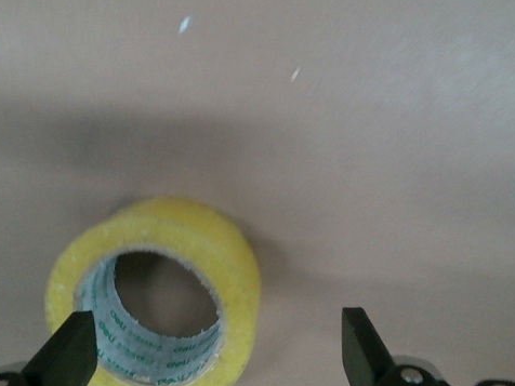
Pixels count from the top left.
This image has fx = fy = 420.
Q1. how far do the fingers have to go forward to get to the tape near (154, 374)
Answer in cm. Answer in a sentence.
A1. Moving straight along its axis, the tool tip reaches the level of the tape near (154, 374) after 4.4 centimetres.

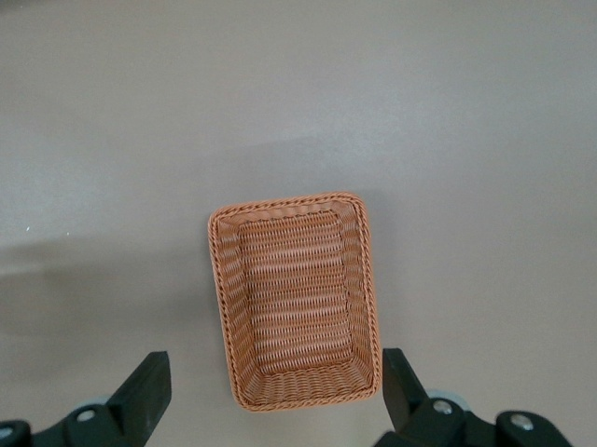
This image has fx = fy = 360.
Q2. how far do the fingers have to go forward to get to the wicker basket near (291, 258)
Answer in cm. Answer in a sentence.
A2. Moving straight along its axis, the tool tip reaches the level of the wicker basket near (291, 258) after 44.0 centimetres.

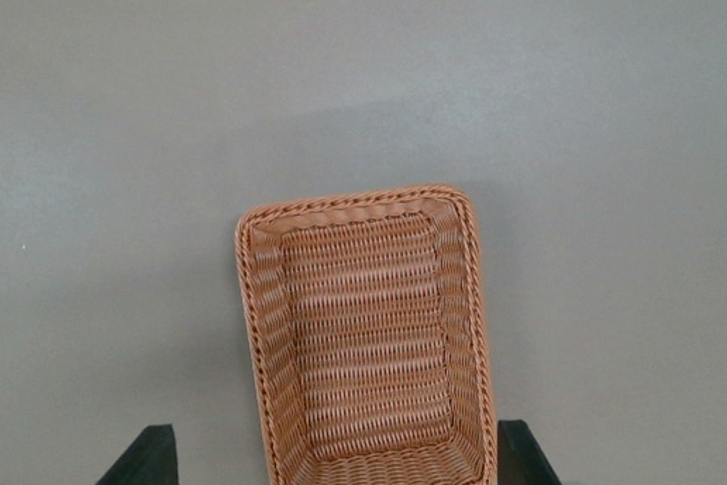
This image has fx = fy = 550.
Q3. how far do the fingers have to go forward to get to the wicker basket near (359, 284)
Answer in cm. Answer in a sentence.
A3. Moving straight along its axis, the tool tip reaches the level of the wicker basket near (359, 284) after 44.0 centimetres.

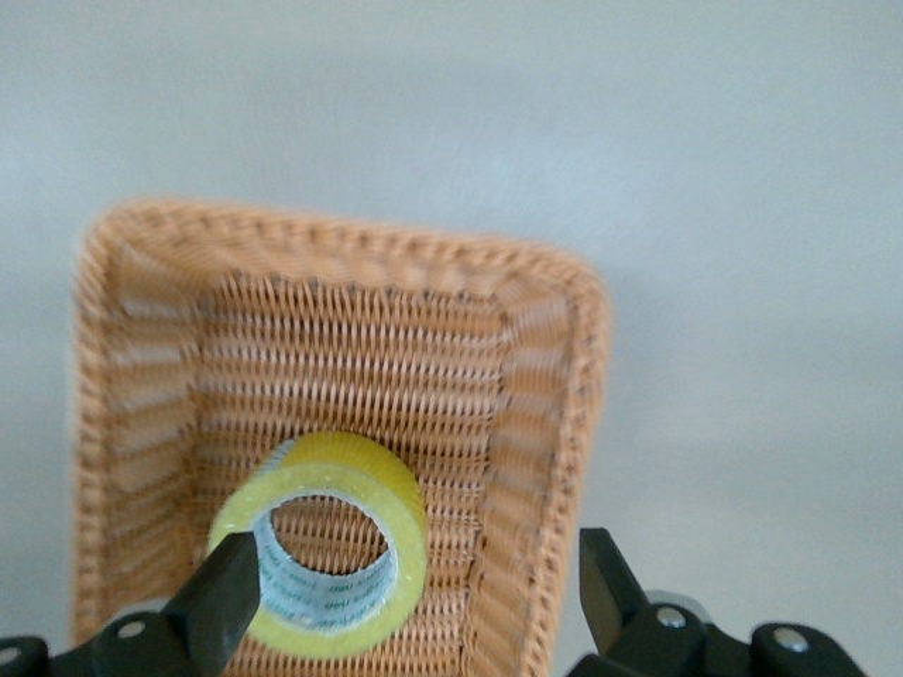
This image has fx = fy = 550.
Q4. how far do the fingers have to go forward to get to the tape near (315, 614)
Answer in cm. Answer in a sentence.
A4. Moving straight along its axis, the tool tip reaches the level of the tape near (315, 614) after 11.5 centimetres.

